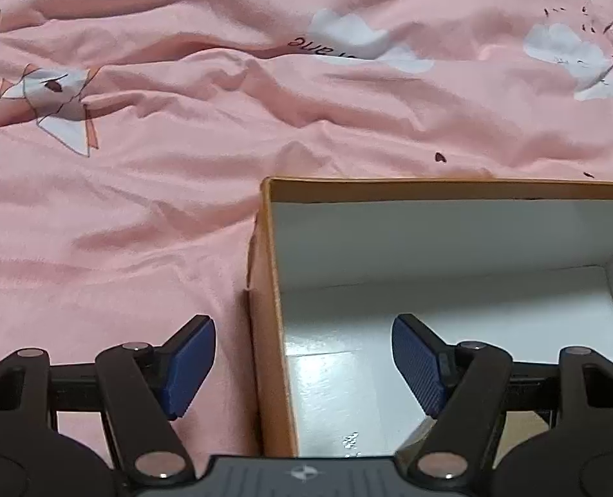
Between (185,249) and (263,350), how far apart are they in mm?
100

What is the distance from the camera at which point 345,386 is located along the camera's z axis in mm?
252

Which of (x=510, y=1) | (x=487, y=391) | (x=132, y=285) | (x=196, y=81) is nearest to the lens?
(x=487, y=391)

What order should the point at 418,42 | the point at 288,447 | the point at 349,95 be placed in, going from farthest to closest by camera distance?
the point at 418,42 → the point at 349,95 → the point at 288,447

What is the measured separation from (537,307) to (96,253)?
300mm

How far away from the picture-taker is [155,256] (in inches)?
10.70

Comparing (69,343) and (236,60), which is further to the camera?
(236,60)

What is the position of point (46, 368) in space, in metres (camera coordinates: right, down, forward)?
(-0.053, 0.025, 0.085)

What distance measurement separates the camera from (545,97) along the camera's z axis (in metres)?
0.473

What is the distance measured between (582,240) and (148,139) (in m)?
0.312

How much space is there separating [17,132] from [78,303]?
0.458ft

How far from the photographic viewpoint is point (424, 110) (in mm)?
411

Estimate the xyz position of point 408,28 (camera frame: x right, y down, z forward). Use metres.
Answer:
(0.106, -0.225, 0.449)

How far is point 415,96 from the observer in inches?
16.12

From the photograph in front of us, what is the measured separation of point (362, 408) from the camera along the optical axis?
0.247 meters

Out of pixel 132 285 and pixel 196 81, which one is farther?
pixel 196 81

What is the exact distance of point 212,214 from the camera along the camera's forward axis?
29.7 cm

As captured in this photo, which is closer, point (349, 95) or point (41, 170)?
point (41, 170)

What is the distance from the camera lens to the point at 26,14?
285 millimetres

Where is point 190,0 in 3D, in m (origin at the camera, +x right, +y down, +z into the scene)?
(-0.097, -0.204, 0.351)

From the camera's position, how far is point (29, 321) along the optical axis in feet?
0.632

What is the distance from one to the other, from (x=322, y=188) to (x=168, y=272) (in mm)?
112

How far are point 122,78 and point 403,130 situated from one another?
238 mm
